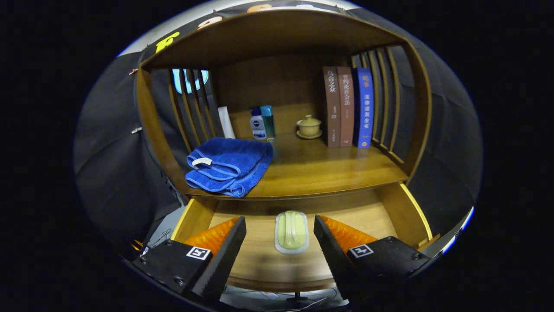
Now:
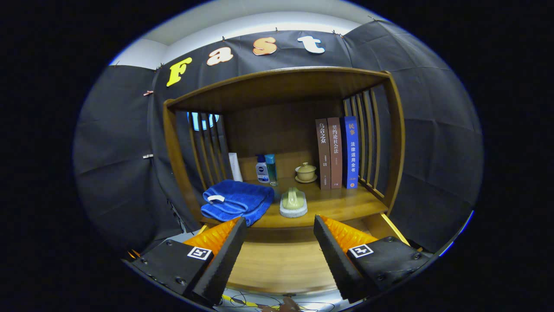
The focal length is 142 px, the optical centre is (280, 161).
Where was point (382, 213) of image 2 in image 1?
[401, 182]
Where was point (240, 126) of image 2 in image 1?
[230, 79]
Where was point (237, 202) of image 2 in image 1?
[228, 164]
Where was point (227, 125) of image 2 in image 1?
[216, 80]
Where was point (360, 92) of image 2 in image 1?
[373, 49]
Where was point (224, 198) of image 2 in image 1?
[211, 161]
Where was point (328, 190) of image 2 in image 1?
[336, 149]
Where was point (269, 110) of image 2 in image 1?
[264, 60]
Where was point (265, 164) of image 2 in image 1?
[260, 118]
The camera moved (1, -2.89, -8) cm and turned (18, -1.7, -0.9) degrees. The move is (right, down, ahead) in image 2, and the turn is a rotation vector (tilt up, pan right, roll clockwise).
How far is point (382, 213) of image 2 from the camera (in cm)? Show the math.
Same point in image 1: (401, 182)
Lens distortion: too large to triangulate
Depth: about 27.0 cm
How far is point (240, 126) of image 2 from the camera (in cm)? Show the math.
Same point in image 1: (230, 79)
Lens distortion: too large to triangulate
Depth: about 60.8 cm
